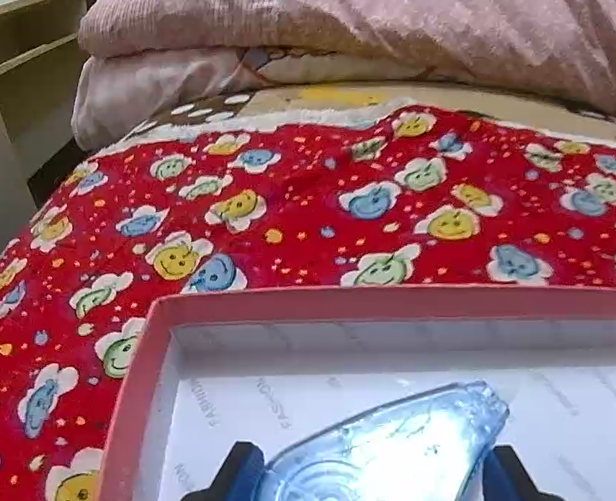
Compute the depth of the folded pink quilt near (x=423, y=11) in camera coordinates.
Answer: 19.1 inches
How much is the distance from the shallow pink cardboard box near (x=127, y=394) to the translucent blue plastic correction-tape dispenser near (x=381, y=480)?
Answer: 3.2 inches
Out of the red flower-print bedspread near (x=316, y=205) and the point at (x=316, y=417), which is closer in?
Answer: The point at (x=316, y=417)
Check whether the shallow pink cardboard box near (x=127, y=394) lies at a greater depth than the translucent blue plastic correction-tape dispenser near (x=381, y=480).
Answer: Yes
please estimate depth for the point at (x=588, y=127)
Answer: 17.2 inches
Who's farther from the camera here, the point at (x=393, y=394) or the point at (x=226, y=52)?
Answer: The point at (x=226, y=52)
